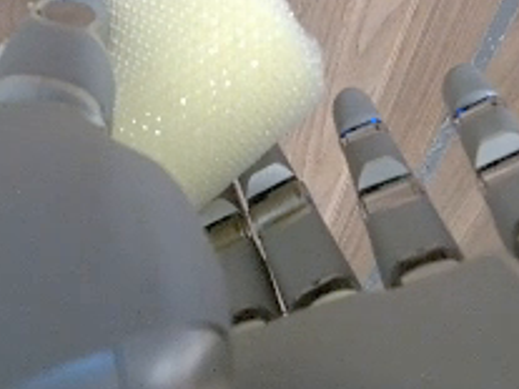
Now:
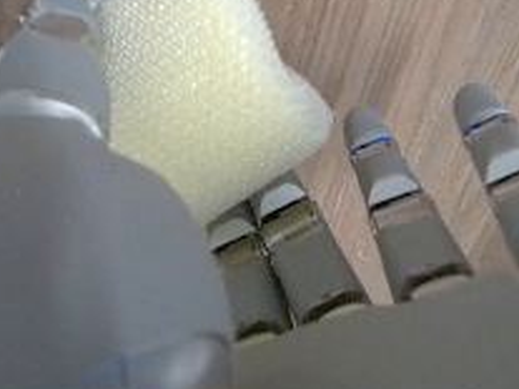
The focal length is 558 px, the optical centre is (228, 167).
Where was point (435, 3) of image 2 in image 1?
out of view
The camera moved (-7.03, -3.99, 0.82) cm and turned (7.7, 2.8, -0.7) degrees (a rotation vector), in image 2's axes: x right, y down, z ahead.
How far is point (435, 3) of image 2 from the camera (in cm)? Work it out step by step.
In image 1: out of view, so can't triangulate
Depth ≈ 22.1 cm
